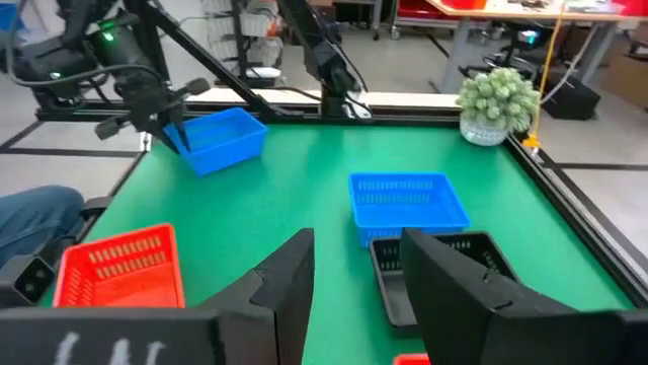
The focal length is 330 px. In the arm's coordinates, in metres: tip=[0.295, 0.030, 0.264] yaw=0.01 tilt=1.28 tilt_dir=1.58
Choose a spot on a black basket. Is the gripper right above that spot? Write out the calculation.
Black basket: at (473, 243)
Spot straight below the gripper: below the picture
Offset right in the picture: about 0.172 m
Offset up in the picture: about 0.200 m
Picture right, in the arm's axes = (cos(yaw), sin(yaw)) = (cos(0.01), sin(0.01)) = (1.000, 0.010)
Picture up, in the arm's axes = (-sin(yaw), cos(yaw)) = (-0.010, 1.000)
Move = offset right * picture right + offset up * picture up = 0.172 * (1.000, 0.010) + 0.200 * (-0.010, 1.000) = (0.170, 0.202) m
New position = tip + move = (0.295, 0.030) + (0.170, 0.202) = (0.465, 0.232) m
Distance to move = sqrt(0.170^2 + 0.202^2) = 0.264 m
Lined up (within 0.02 m)? 0.264 >= 0.02, so no
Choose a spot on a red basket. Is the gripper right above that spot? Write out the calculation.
Red basket: at (119, 270)
Spot straight below the gripper: below the picture
Offset right in the picture: about -0.257 m
Offset up in the picture: about 0.175 m
Picture right, in the arm's axes = (cos(yaw), sin(yaw)) = (cos(0.01), sin(0.01)) = (1.000, 0.010)
Picture up, in the arm's axes = (-sin(yaw), cos(yaw)) = (-0.010, 1.000)
Move = offset right * picture right + offset up * picture up = -0.257 * (1.000, 0.010) + 0.175 * (-0.010, 1.000) = (-0.259, 0.172) m
New position = tip + move = (0.295, 0.030) + (-0.259, 0.172) = (0.036, 0.202) m
Distance to move = sqrt((-0.259)^2 + 0.172^2) = 0.311 m
Lined up (within 0.02 m)? 0.311 >= 0.02, so no
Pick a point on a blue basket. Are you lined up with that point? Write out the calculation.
Blue basket: at (399, 201)
Spot straight below the gripper: below the picture
Offset right in the picture: about 0.107 m
Offset up in the picture: about 0.319 m
Picture right, in the arm's axes = (cos(yaw), sin(yaw)) = (cos(0.01), sin(0.01)) = (1.000, 0.010)
Picture up, in the arm's axes = (-sin(yaw), cos(yaw)) = (-0.010, 1.000)
Move = offset right * picture right + offset up * picture up = 0.107 * (1.000, 0.010) + 0.319 * (-0.010, 1.000) = (0.104, 0.320) m
New position = tip + move = (0.295, 0.030) + (0.104, 0.320) = (0.399, 0.350) m
Distance to move = sqrt(0.104^2 + 0.320^2) = 0.336 m
Lined up (within 0.02 m)? 0.336 >= 0.02, so no
